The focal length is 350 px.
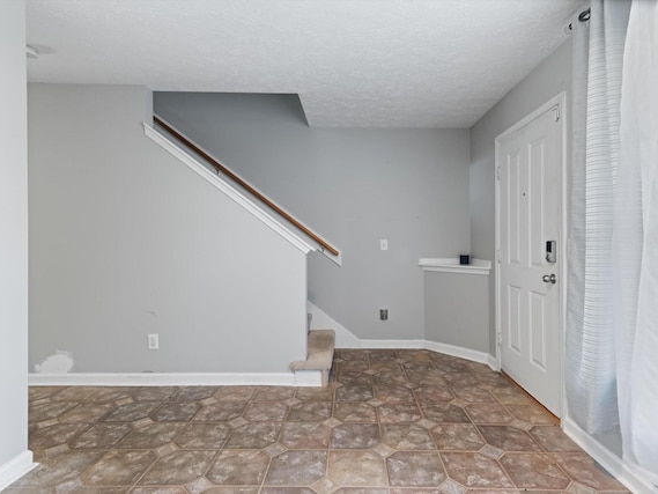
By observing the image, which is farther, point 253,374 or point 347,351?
point 347,351

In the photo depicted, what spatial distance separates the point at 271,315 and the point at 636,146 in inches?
92.0

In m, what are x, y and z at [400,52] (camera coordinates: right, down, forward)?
(0.44, -1.18, 2.13)

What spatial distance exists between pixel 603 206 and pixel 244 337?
2374 millimetres

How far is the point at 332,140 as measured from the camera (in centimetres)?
361

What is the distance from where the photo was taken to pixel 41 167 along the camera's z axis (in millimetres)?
2683

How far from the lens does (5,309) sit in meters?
1.63

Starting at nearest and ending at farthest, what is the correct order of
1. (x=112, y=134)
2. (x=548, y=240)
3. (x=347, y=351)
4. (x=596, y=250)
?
(x=596, y=250) → (x=548, y=240) → (x=112, y=134) → (x=347, y=351)

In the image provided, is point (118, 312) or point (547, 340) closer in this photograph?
point (547, 340)

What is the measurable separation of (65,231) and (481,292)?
135 inches

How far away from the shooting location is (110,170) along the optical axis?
270cm

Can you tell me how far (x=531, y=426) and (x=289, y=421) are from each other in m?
1.43

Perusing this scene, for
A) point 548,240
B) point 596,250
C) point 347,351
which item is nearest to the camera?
point 596,250

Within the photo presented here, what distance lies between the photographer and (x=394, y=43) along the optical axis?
2038mm

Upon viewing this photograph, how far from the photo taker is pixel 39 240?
8.83ft

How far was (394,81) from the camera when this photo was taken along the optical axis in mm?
2509

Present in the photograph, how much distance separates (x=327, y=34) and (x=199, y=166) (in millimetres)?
1340

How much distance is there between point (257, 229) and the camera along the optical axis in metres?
2.72

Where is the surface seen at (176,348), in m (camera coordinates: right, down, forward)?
(-1.17, 0.78, 2.74)

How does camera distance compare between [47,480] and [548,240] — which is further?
[548,240]

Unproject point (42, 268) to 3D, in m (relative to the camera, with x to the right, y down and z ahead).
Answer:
(-2.16, 0.17, 2.69)

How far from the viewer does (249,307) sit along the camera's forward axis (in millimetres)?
2733

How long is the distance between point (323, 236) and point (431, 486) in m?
2.46
